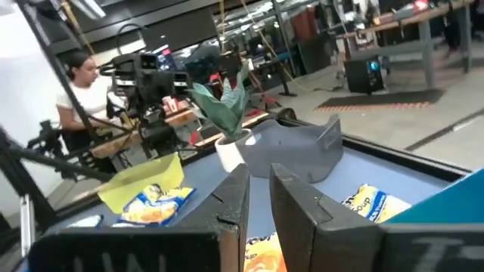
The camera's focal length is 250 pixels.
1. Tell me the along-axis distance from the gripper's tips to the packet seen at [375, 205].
14.4 centimeters
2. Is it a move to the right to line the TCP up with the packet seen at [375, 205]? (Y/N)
Y
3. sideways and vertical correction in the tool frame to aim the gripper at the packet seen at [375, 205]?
right: 14.6 centimeters, down: 12.1 centimeters
